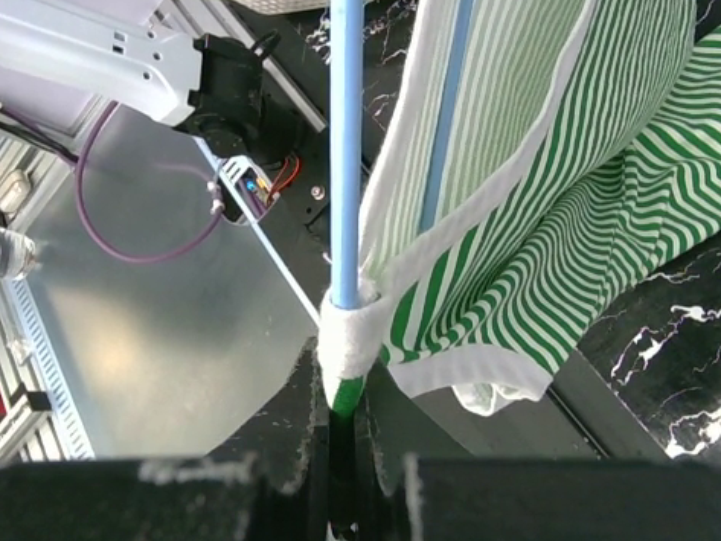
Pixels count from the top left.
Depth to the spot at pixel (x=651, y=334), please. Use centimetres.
It's about 42.9 centimetres away.
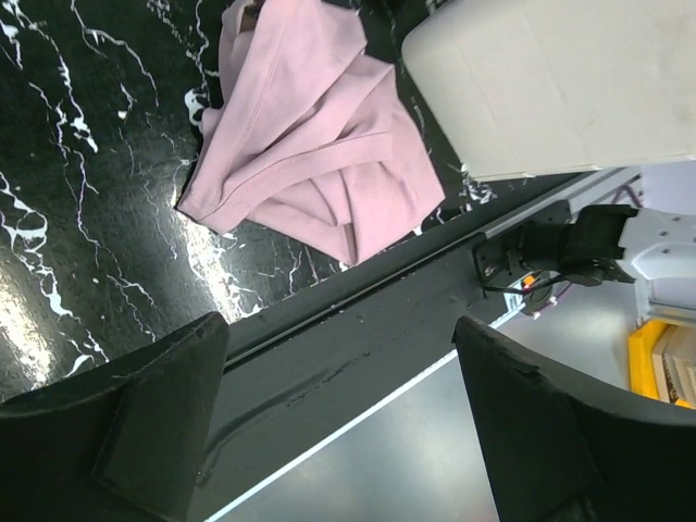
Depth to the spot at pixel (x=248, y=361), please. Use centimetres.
It's about 40.1 centimetres away.
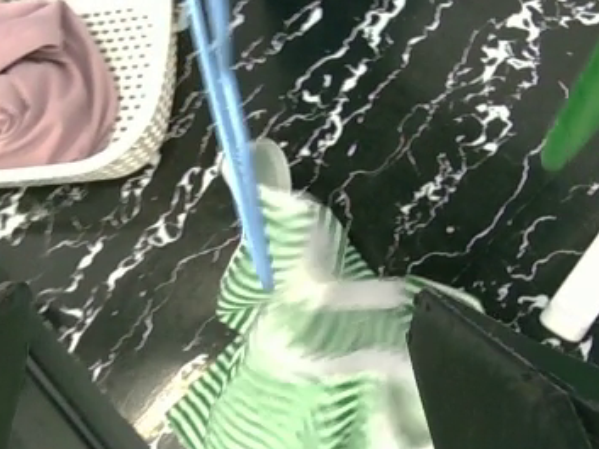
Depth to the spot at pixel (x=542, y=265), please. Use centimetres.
It's about 51.1 centimetres away.
